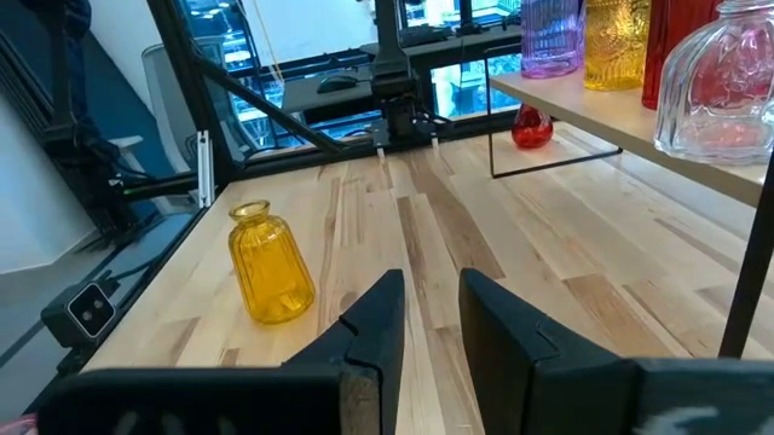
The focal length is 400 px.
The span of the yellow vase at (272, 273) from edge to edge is 57 mm.
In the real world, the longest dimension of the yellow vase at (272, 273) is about 114 mm.
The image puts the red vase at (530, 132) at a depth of 663 mm.
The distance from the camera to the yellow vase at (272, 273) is 353 mm.
